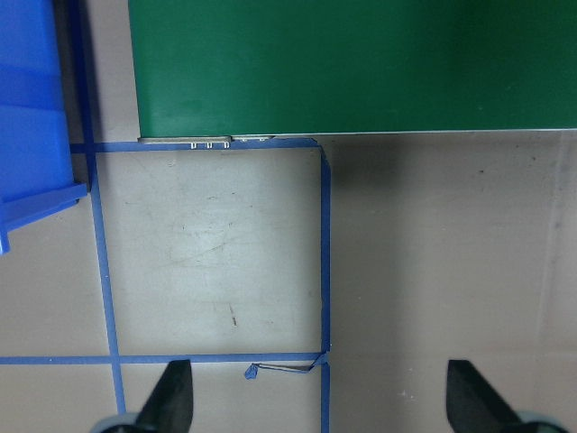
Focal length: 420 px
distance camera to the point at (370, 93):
35 centimetres.
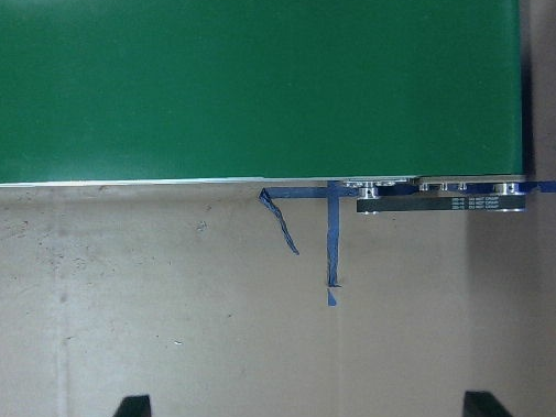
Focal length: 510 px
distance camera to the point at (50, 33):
39 centimetres.
